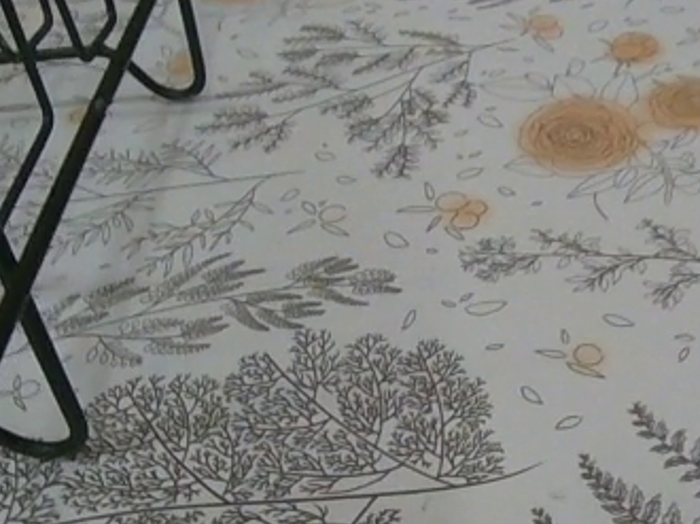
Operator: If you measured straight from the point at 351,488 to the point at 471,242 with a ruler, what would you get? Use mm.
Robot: 86 mm
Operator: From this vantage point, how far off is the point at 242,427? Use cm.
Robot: 21.2 cm
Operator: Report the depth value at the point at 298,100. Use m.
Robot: 0.311 m
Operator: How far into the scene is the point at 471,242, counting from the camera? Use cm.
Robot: 24.5 cm
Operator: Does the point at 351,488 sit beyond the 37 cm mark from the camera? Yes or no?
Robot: no
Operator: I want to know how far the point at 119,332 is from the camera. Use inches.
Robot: 9.6 in
